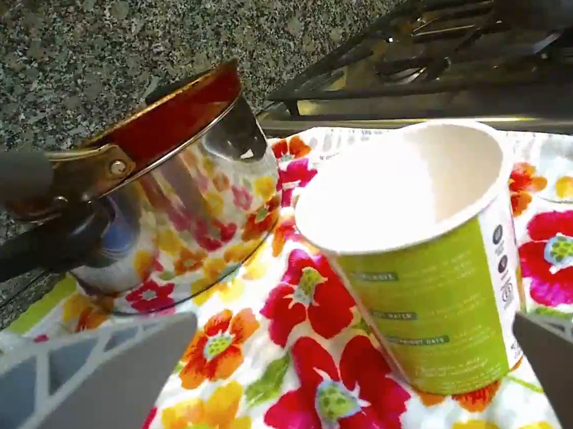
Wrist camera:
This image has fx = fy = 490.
Drag the cup horizontally toward the nearest side edge of the frame. Which of its sides is at the front, left or right?
Answer:
Right.
Is the cup farther from the left or right edge of the photo?
Answer:
Left.
